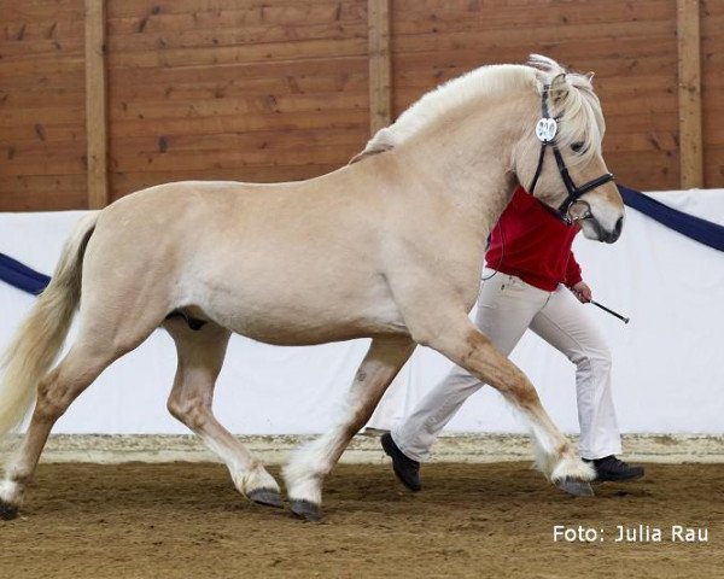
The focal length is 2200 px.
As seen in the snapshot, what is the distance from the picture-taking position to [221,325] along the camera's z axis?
331 inches

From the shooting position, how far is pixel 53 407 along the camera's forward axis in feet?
27.7

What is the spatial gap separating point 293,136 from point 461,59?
1.33m

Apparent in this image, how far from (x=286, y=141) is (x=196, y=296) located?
6.63 meters

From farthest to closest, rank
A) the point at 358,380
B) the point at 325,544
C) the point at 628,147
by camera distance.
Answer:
the point at 628,147
the point at 358,380
the point at 325,544

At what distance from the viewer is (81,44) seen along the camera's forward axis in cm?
1541

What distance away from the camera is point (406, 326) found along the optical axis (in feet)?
26.2

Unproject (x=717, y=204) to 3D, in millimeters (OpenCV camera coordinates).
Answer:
(1844, -441, 11430)

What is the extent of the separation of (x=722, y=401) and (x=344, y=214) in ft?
12.4

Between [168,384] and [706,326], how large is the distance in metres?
3.07

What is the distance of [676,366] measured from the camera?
11328mm

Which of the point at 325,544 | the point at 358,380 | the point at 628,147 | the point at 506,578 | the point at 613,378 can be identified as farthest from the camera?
the point at 628,147

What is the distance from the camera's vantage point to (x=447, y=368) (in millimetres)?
11898

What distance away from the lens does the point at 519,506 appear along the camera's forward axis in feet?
28.3

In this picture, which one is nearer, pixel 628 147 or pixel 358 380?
pixel 358 380

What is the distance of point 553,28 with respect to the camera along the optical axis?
1391 cm

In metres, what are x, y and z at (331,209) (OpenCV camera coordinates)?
(-0.11, -0.29, 8.09)

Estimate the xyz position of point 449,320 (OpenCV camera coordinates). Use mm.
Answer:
(307, 108, 7738)

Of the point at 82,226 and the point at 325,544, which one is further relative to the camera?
the point at 82,226

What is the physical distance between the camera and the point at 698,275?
1142 cm

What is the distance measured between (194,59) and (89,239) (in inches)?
255

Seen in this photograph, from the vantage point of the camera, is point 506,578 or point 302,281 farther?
point 302,281

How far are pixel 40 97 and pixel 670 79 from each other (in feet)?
15.0
